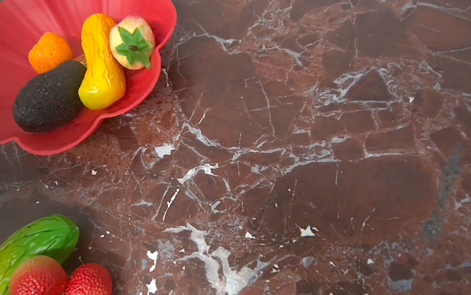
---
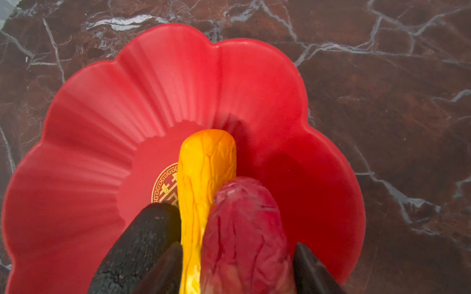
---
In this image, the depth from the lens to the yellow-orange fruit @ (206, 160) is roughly 129 mm.
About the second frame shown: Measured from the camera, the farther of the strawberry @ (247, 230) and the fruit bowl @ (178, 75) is the fruit bowl.
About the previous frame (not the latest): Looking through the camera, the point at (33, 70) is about 342 mm away.
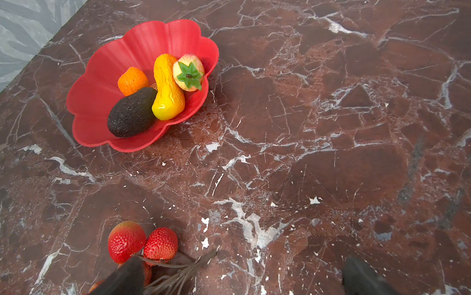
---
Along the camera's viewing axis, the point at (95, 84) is 365 mm out.
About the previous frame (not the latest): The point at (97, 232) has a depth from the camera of 173 mm.
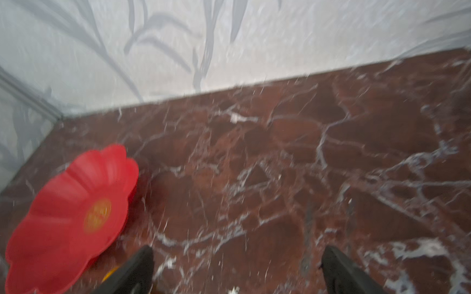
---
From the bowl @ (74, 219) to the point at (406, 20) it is 743 mm.
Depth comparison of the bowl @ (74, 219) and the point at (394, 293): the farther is the bowl @ (74, 219).
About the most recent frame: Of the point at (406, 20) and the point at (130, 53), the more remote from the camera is the point at (130, 53).
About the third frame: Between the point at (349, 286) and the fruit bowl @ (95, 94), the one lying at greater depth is the fruit bowl @ (95, 94).
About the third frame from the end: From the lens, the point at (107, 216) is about 180 mm away.
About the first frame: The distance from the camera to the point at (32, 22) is 349 mm.
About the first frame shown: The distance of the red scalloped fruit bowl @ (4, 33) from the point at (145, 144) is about 233 mm.
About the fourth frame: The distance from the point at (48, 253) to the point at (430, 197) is 603 mm.
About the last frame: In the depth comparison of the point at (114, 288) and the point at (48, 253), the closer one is the point at (114, 288).
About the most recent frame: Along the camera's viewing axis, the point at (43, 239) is 343 mm out.
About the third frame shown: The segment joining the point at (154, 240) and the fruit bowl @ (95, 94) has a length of 273 mm.
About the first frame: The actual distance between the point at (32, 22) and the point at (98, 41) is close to 128 mm.
